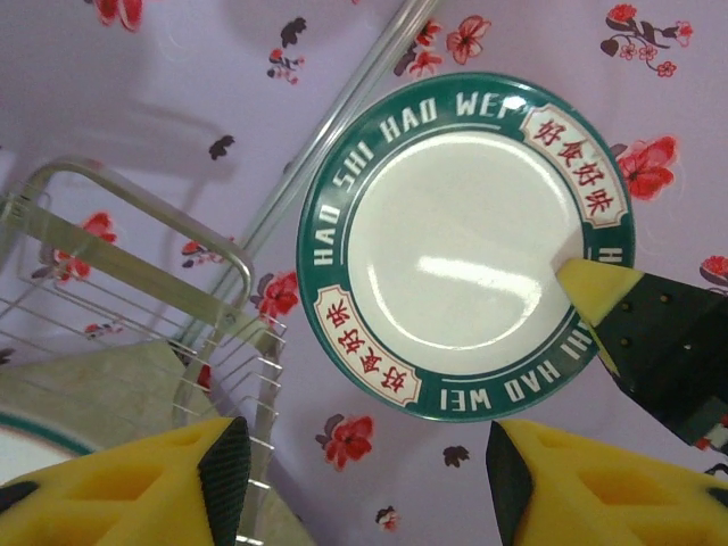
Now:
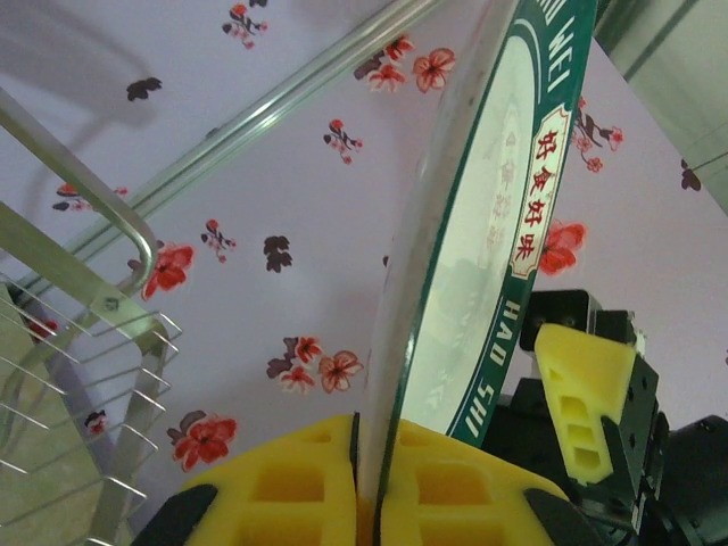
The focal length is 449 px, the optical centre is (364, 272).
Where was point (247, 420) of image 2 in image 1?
[380, 415]
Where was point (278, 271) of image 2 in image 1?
hidden
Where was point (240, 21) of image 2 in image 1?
[280, 63]
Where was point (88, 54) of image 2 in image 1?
[173, 132]
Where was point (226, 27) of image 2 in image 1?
[271, 73]
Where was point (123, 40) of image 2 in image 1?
[195, 112]
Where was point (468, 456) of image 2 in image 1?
on the gripper
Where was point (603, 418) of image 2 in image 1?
moved
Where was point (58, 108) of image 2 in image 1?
[164, 183]
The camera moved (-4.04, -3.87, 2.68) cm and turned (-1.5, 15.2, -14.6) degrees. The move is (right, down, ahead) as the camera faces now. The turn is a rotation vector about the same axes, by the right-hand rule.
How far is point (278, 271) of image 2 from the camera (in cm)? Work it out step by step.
Match in image 1: hidden, so can't triangulate
Depth by eye ≈ 67.8 cm
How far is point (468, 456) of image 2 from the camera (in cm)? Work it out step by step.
Match in image 1: it moves with the camera, so can't triangulate
Depth by eye ≈ 7.2 cm
